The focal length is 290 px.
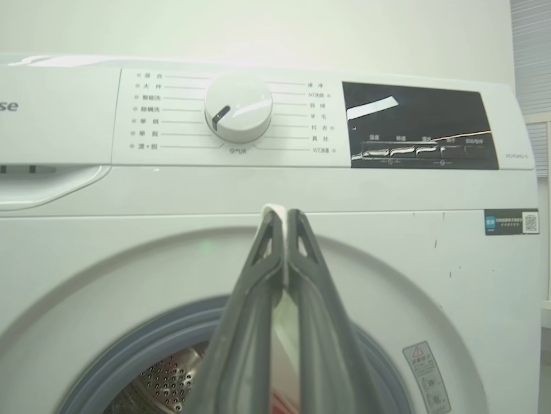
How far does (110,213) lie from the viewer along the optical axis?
231 millimetres

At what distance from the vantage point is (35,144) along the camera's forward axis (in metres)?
0.23

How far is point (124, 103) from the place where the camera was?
0.24 metres

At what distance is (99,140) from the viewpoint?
0.767ft

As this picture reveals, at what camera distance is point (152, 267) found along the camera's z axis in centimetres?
25.0

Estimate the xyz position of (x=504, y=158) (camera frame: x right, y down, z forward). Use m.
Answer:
(0.234, -0.049, 0.282)

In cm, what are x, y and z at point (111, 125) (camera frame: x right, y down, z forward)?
(-13.0, -6.4, 23.6)

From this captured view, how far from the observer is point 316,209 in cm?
25.1

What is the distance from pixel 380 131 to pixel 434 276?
5.68 inches

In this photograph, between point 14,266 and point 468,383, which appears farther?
point 468,383

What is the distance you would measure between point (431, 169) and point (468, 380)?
8.41 inches

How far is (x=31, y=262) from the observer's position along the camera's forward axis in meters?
0.23

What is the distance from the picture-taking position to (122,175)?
0.23 metres

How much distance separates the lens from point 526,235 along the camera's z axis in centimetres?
27.8

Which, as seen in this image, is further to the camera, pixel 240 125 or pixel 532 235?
pixel 532 235

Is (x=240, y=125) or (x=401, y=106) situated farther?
(x=401, y=106)

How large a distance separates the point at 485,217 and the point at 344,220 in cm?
14.6

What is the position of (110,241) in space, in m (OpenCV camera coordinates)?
(-0.127, 0.026, 0.232)

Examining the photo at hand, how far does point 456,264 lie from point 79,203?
1.077ft

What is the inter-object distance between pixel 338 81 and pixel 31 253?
0.29 m

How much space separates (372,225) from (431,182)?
74 mm
